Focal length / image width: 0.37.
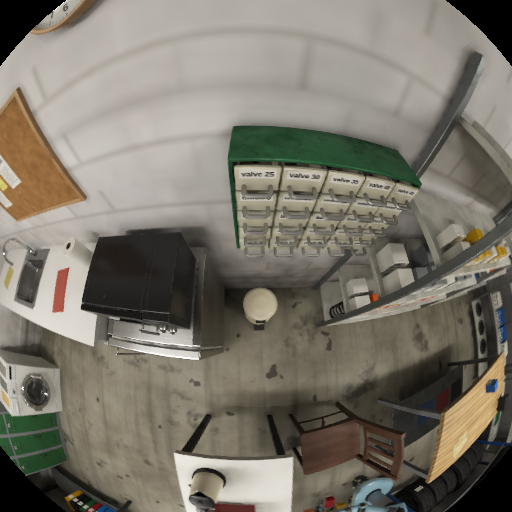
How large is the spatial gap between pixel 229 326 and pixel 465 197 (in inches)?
78.72

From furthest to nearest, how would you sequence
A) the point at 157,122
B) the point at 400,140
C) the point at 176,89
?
the point at 400,140, the point at 157,122, the point at 176,89

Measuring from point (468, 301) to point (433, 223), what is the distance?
9.919 feet

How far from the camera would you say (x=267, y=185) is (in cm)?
42.0

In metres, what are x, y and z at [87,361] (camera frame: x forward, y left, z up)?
(1.302, 1.861, -1.165)

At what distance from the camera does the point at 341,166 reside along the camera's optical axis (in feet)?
1.231

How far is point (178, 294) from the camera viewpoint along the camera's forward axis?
678 mm

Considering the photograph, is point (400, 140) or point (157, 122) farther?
point (400, 140)

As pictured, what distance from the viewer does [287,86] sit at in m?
0.333

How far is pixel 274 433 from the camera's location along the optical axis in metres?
0.899

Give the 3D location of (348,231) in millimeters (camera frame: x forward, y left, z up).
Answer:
(597, -314, 83)

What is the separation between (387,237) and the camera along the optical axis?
95.8 cm

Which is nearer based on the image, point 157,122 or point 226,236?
point 157,122

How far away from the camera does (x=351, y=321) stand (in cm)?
150.9

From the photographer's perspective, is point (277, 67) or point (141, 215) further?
point (141, 215)

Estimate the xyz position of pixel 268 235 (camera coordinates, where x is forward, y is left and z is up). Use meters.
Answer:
(0.616, -0.040, 0.066)

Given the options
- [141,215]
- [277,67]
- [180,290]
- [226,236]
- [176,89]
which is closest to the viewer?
[277,67]

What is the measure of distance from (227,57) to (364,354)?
7.173 feet

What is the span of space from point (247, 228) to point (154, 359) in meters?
1.633

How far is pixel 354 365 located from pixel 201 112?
2078 millimetres

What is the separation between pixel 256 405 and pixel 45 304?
1836mm

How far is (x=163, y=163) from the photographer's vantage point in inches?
20.82

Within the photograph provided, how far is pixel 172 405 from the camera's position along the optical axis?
4.096ft
